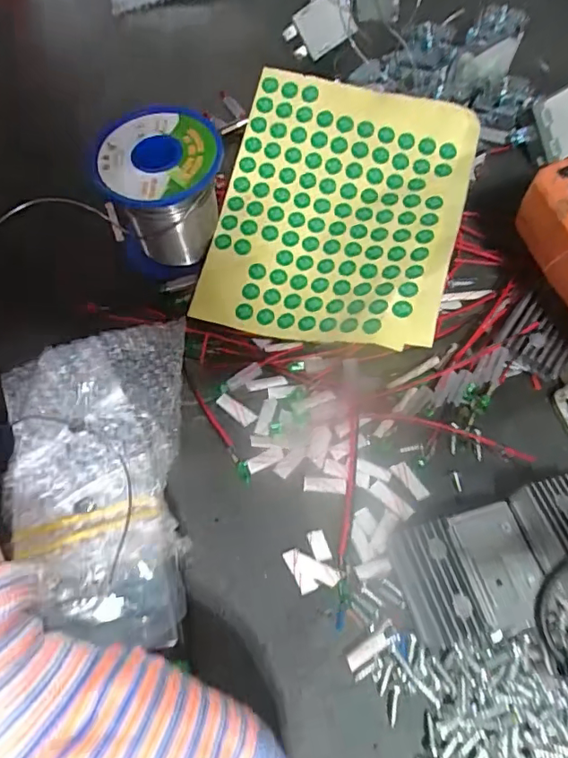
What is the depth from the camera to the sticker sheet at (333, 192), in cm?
29.3
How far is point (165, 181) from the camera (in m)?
0.257
